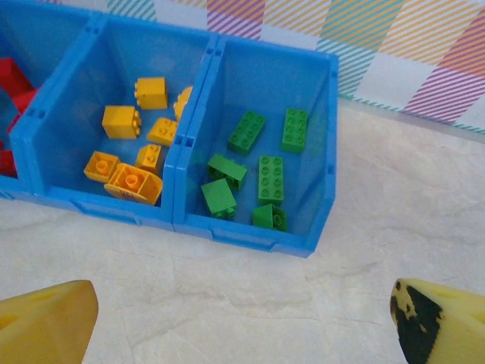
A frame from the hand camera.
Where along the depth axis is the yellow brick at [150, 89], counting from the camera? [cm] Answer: 42.3
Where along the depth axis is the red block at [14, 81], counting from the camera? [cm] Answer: 38.6
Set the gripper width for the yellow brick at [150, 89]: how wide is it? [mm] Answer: 46
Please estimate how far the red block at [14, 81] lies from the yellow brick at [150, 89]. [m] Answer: 0.172
